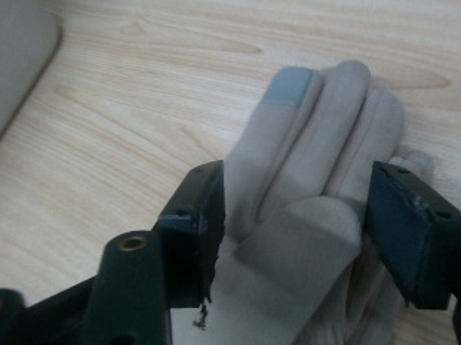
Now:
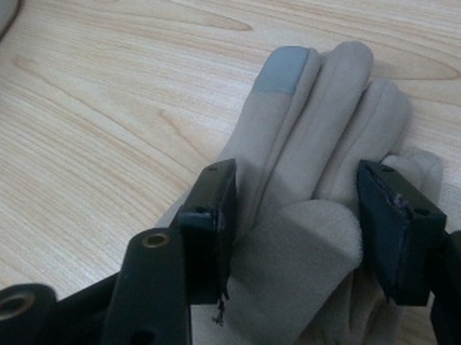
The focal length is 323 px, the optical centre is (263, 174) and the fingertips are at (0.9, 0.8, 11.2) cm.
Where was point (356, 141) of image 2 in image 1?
[359, 145]
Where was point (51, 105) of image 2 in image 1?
[87, 126]
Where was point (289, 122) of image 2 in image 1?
[295, 131]
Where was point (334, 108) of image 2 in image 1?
[337, 119]
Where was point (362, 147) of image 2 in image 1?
[365, 150]
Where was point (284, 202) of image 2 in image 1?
[293, 199]
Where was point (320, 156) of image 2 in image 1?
[327, 159]
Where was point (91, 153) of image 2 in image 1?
[123, 166]
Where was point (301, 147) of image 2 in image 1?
[308, 151]
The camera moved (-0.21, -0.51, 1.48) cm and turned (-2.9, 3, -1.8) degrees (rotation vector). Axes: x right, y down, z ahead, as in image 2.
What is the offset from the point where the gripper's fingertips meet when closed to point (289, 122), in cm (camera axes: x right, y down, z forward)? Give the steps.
Match in image 1: (295, 131)
Lens distortion: small
With the camera's turn undone = (295, 131) rotated by (2.9, -3, 1.8) degrees = (280, 115)
Parallax in x = 280 - 289 = -9 px, too small to triangulate
Estimated depth ≈ 10.9 cm
Right of the camera = (x - centre x) × depth / focal length = (289 - 263) × 10.9 / 323 = 0.9 cm
Down from the camera = (y - centre y) × depth / focal length = (122 - 174) × 10.9 / 323 = -1.8 cm
From the fingertips = (right, down, depth) - fingertips = (0.9, -1.8, 10.9) - (0.9, 0.8, 11.2) = (0.0, -2.6, -0.3) cm
If I closed now, would that point be between the fingertips? no
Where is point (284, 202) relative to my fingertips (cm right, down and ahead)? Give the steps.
Match in image 1: (293, 199)
Lens distortion: small
With the camera's turn undone = (293, 199) rotated by (2.9, -3, 1.8) degrees = (275, 183)
Parallax in y = 183 - 202 = -19 px
Pixels from centre = 183 - 174 = 9 px
Depth = (focal length × move down - pixels from centre × move ahead) / parallax = (323 × (-0.51) - 9 × 1.48) / (-19) = (-164.73 - 13.32) / (-19) = -178.05 / (-19) = 9.4 cm
Right of the camera = (x - centre x) × depth / focal length = (284 - 263) × 9.4 / 323 = 0.6 cm
Down from the camera = (y - centre y) × depth / focal length = (202 - 174) × 9.4 / 323 = 0.8 cm
From the fingertips = (right, down, depth) - fingertips = (0.6, 0.8, 9.4) - (0.9, 0.8, 11.2) = (-0.3, 0.0, -1.8) cm
If I closed now, would that point be between the fingertips? yes
